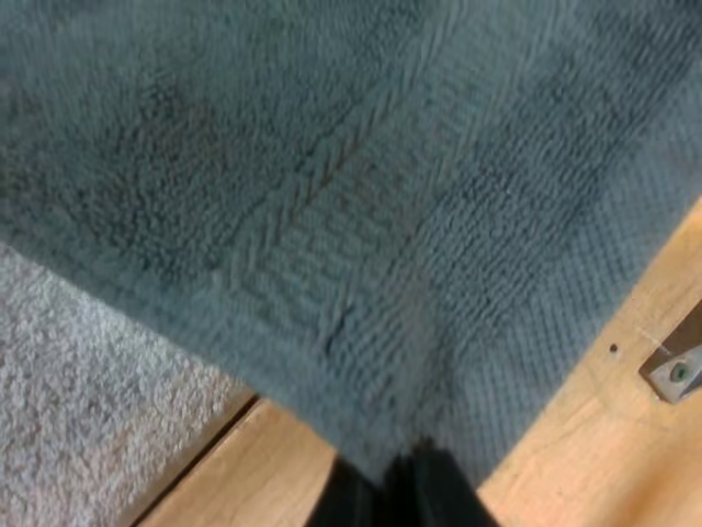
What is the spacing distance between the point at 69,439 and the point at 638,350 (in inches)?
7.80

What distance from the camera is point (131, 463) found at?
20.2 cm

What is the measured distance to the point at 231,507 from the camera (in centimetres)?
21.3

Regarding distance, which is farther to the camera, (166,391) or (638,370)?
(638,370)

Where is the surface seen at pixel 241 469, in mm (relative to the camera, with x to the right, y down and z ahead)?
(-39, 61, 211)

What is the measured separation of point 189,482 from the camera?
207 millimetres

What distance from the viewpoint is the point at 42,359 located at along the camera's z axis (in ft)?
0.612

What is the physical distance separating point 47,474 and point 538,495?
17.0cm

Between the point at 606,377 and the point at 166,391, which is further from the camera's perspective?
the point at 606,377

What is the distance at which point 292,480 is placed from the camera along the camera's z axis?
0.218 metres

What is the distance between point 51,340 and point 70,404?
0.066 ft

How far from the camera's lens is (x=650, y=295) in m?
0.249

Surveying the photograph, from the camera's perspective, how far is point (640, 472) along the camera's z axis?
0.269 m

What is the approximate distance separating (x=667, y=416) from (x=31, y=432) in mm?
227

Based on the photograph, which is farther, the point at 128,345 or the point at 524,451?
the point at 524,451

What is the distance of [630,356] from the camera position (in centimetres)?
25.3

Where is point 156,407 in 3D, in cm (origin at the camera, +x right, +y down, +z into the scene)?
(-6.2, 3.9, 20.0)

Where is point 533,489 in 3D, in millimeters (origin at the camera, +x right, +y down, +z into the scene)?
(63, 80, 253)

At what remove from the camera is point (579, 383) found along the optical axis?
248 millimetres

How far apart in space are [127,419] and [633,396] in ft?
0.600

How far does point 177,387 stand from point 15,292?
2.02 inches
